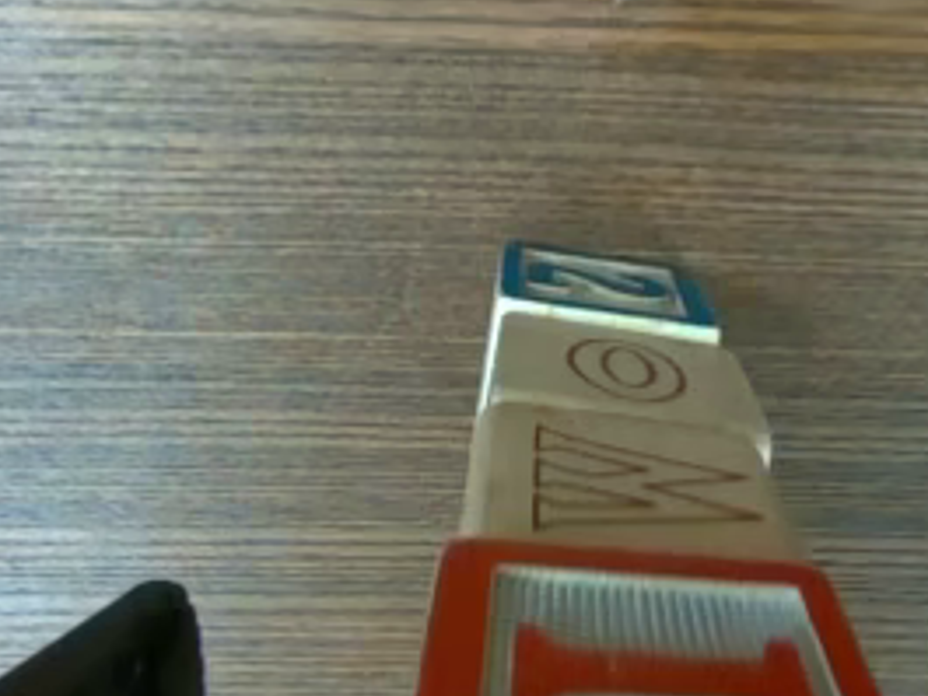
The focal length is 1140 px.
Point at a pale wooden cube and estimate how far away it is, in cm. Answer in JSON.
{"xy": [583, 365], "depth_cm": 13.3}
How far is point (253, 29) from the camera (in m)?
0.165
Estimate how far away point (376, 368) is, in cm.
17.8
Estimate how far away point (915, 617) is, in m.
0.193
